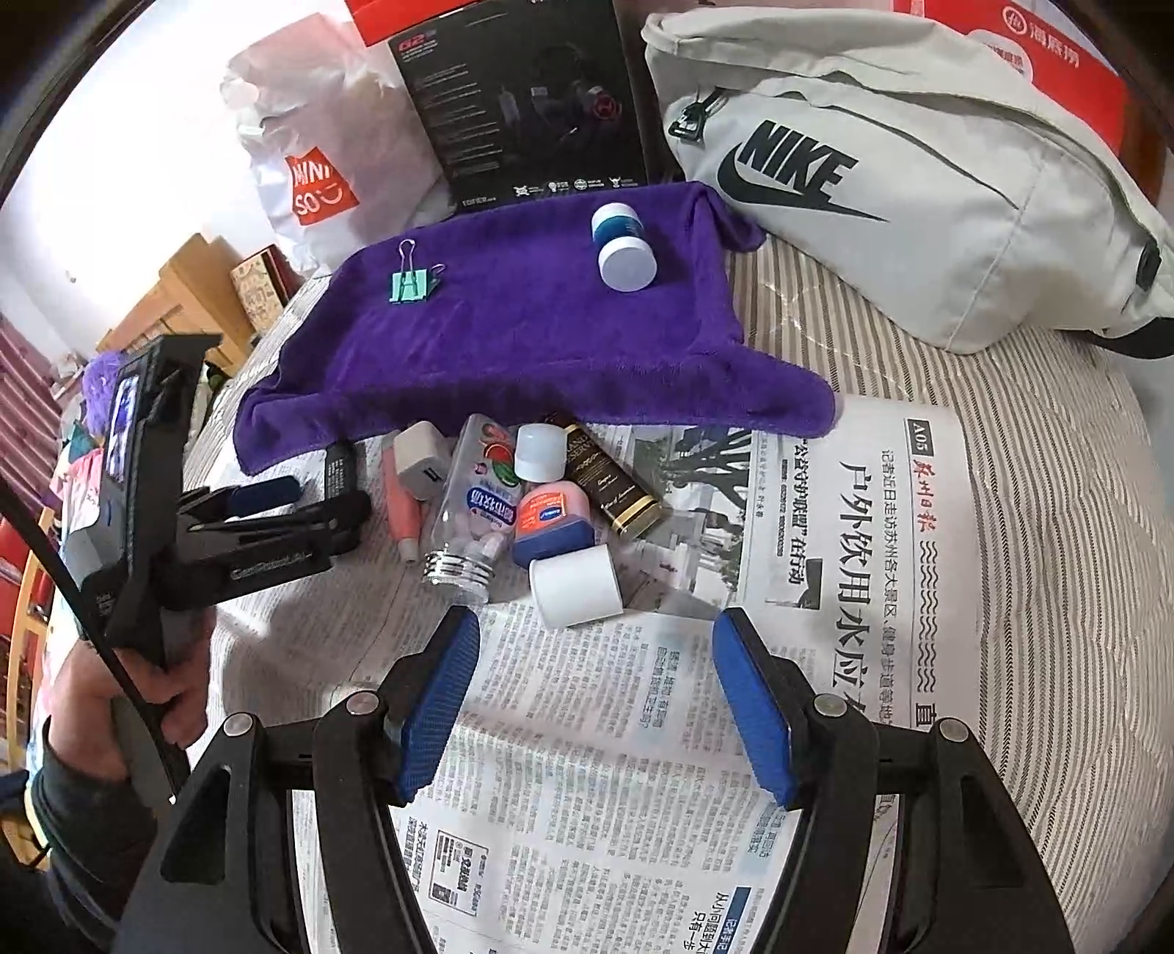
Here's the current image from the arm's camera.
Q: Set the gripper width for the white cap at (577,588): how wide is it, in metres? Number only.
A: 0.032
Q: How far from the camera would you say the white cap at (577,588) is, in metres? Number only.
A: 0.166
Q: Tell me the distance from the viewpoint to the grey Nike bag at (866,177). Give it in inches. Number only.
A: 6.8
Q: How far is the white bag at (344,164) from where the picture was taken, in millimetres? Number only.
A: 282
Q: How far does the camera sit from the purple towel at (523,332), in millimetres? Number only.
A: 275
